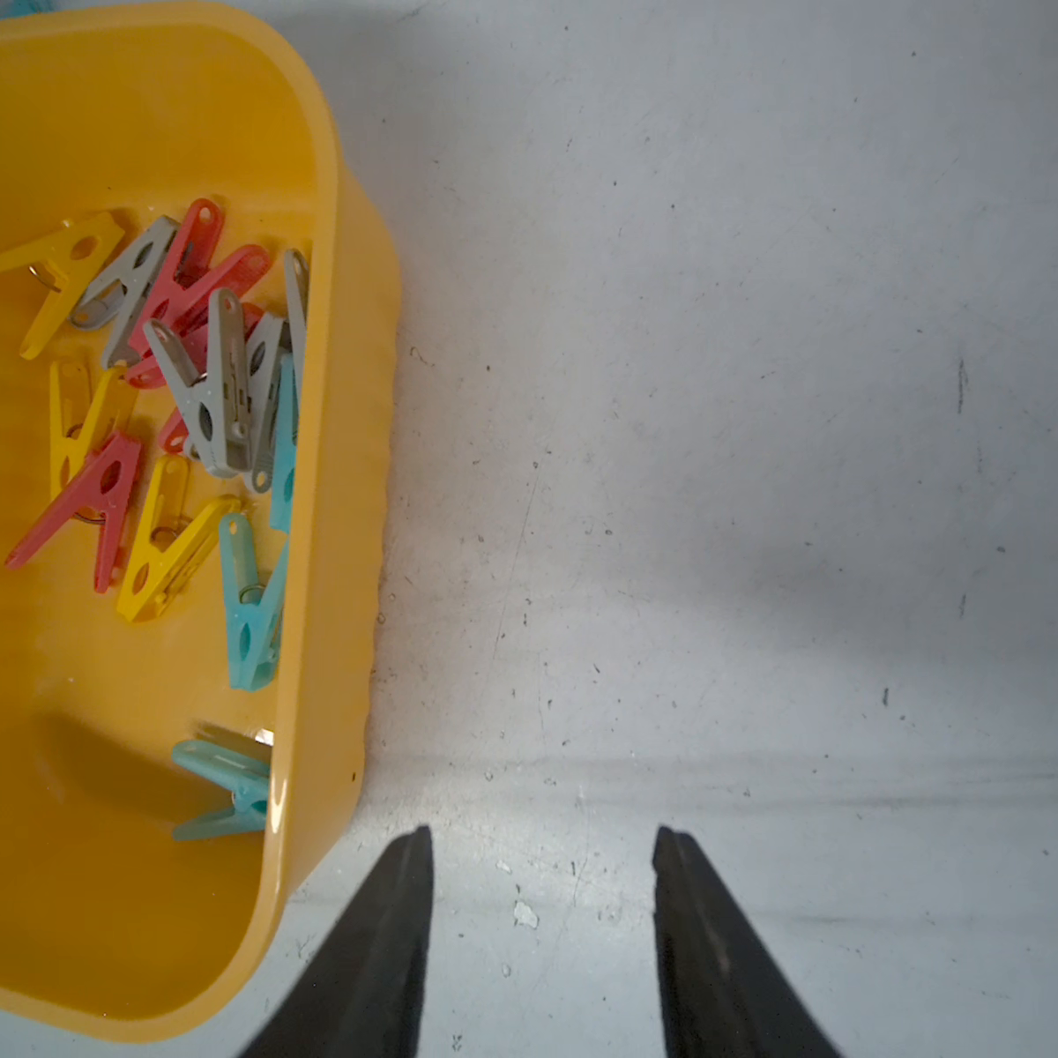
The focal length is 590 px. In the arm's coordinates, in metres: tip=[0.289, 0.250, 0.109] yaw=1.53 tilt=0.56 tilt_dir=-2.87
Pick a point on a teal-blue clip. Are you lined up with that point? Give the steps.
Teal-blue clip: pixel (249, 600)
Going straight down, the gripper lands at: (607, 722)
Gap right in the picture ≈ -0.121 m
Gap up in the picture ≈ 0.034 m
Picture right, in the arm's axes = (cos(yaw), sin(yaw)) = (cos(1.53), sin(1.53)) = (0.041, 0.999)
Picture up, in the arm's axes = (-sin(yaw), cos(yaw)) = (-0.999, 0.041)
Move = gap right * picture right + gap up * picture up = -0.121 * (0.041, 0.999) + 0.034 * (-0.999, 0.041) = (-0.039, -0.119) m
Goal = tip + move = (0.289, 0.250) + (-0.039, -0.119) = (0.250, 0.131) m
Length of the move = sqrt((-0.039)^2 + (-0.119)^2) = 0.125 m
Lined up (within 0.02 m)? 0.125 >= 0.02, so no
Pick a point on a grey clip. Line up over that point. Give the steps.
Grey clip: pixel (115, 299)
Going straight down, the gripper lands at: (607, 722)
Gap right in the picture ≈ -0.185 m
Gap up in the picture ≈ 0.139 m
Picture right, in the arm's axes = (cos(yaw), sin(yaw)) = (cos(1.53), sin(1.53)) = (0.041, 0.999)
Picture up, in the arm's axes = (-sin(yaw), cos(yaw)) = (-0.999, 0.041)
Move = gap right * picture right + gap up * picture up = -0.185 * (0.041, 0.999) + 0.139 * (-0.999, 0.041) = (-0.146, -0.179) m
Goal = tip + move = (0.289, 0.250) + (-0.146, -0.179) = (0.143, 0.071) m
Length of the move = sqrt((-0.146)^2 + (-0.179)^2) = 0.231 m
Lined up before moving (within 0.02 m)? 0.231 >= 0.02, so no
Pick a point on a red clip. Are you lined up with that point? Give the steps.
Red clip: pixel (102, 487)
Going straight down, the gripper lands at: (607, 722)
Gap right in the picture ≈ -0.182 m
Gap up in the picture ≈ 0.072 m
Picture right, in the arm's axes = (cos(yaw), sin(yaw)) = (cos(1.53), sin(1.53)) = (0.041, 0.999)
Picture up, in the arm's axes = (-sin(yaw), cos(yaw)) = (-0.999, 0.041)
Move = gap right * picture right + gap up * picture up = -0.182 * (0.041, 0.999) + 0.072 * (-0.999, 0.041) = (-0.079, -0.179) m
Goal = tip + move = (0.289, 0.250) + (-0.079, -0.179) = (0.210, 0.071) m
Length of the move = sqrt((-0.079)^2 + (-0.179)^2) = 0.196 m
Lined up (within 0.02 m)? 0.196 >= 0.02, so no
